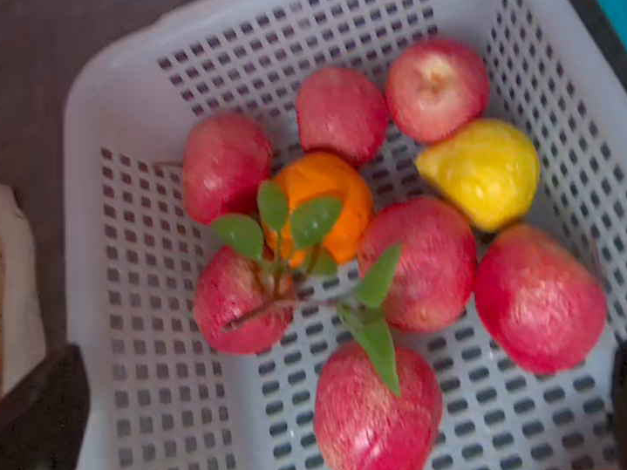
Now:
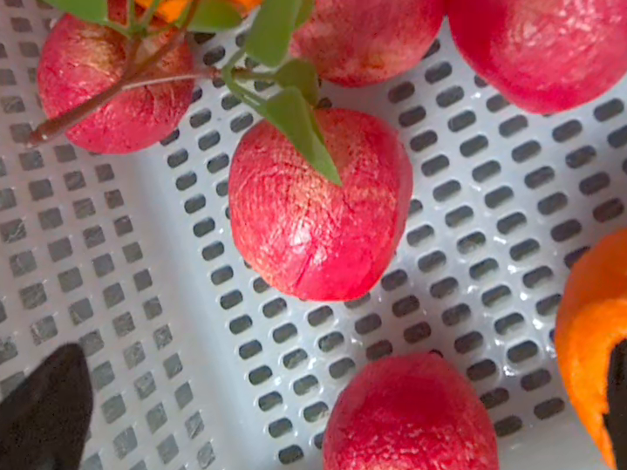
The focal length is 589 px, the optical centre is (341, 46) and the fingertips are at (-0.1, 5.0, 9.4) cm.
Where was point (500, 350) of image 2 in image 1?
out of view
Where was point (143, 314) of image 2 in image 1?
out of view
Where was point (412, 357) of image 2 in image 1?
out of view
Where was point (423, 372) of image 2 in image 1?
out of view
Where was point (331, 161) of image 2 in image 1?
[395, 375]
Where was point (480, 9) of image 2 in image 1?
[495, 292]
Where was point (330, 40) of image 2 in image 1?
[398, 296]
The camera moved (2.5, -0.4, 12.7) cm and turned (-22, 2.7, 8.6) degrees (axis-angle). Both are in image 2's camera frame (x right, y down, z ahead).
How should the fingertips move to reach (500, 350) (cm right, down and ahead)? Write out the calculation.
Match in image 1: out of view, so can't triangulate
Depth ≈ 21.0 cm
Right of the camera ≈ 5.7 cm
Down from the camera ≈ 10.2 cm
From the fingertips = (right, down, depth) - fingertips = (5.7, 10.2, 21.0) - (-0.1, 5.0, 9.4) = (5.8, 5.2, 11.6) cm
If I closed now, would that point be between the fingertips? no
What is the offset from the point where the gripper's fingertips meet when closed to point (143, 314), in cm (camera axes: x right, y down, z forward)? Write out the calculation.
Match in image 1: out of view, so can't triangulate
Depth ≈ 22.0 cm
Right of the camera ≈ -7.4 cm
Down from the camera ≈ 9.4 cm
From the fingertips = (right, down, depth) - fingertips = (-7.4, 9.4, 22.0) - (-0.1, 5.0, 9.4) = (-7.3, 4.4, 12.6) cm
If I closed now, would that point be between the fingertips? no
